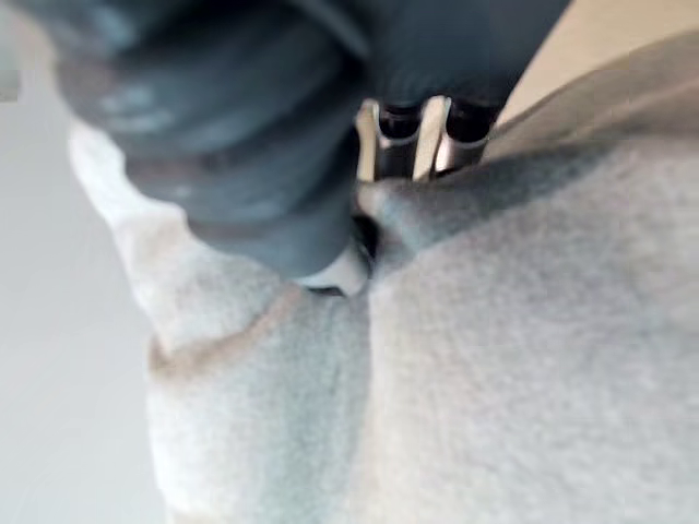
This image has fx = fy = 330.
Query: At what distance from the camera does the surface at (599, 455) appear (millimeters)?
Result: around 66 millimeters
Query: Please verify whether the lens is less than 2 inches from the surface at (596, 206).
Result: no
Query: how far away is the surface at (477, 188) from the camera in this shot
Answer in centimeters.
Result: around 9.3 centimeters
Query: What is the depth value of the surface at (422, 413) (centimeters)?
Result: around 8.6 centimeters
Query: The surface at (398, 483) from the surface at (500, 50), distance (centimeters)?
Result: around 10.5 centimeters
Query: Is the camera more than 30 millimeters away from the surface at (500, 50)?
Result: yes
